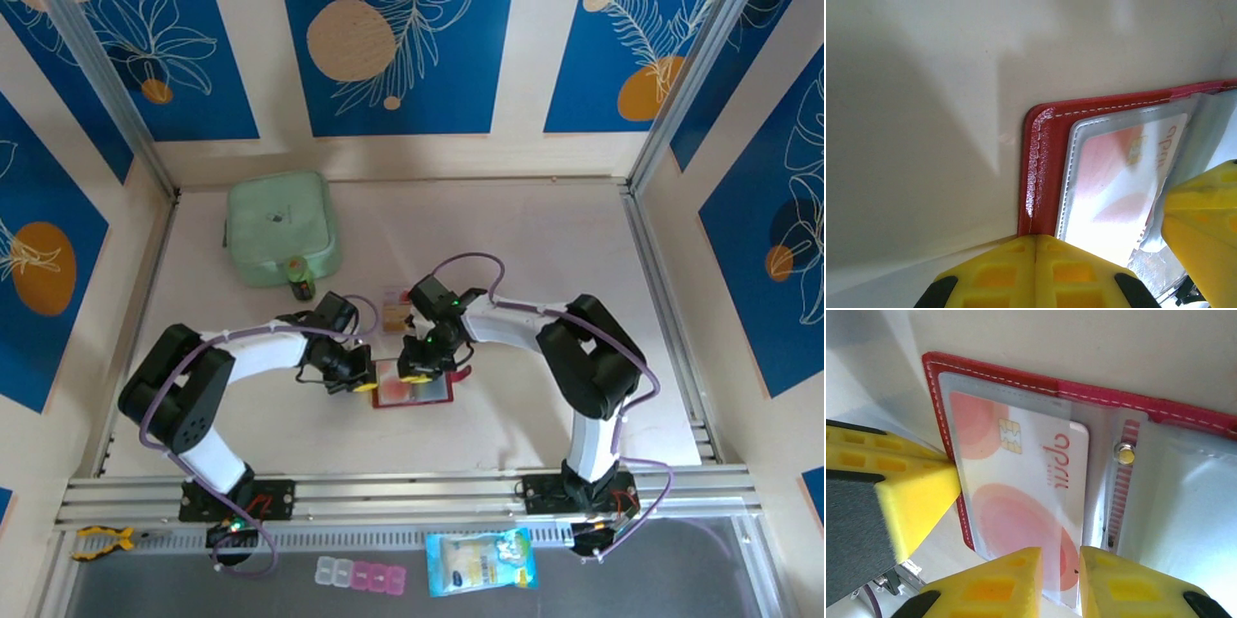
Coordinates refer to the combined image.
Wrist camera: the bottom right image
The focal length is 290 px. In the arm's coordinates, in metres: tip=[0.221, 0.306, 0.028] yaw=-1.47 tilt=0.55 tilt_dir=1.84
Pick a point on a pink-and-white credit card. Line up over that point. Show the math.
Pink-and-white credit card: at (1021, 479)
Spot straight below the gripper: (1079, 536)
Error right in the image: about -0.024 m
Error up in the image: about 0.017 m
Image right, in the arm's axes = (cos(yaw), sin(yaw)) = (cos(-1.47), sin(-1.47)) = (0.101, -0.995)
Image up, in the arm's axes = (-sin(yaw), cos(yaw)) = (0.995, 0.101)
Move = error right * image right + error up * image up = -0.024 * (0.101, -0.995) + 0.017 * (0.995, 0.101) = (0.014, 0.026) m
Target = tip + move = (0.221, 0.306) + (0.014, 0.026) = (0.235, 0.332) m
Distance to move = sqrt(0.014^2 + 0.026^2) = 0.030 m
Already lined up (within 0.02 m)? 0.030 >= 0.02, so no
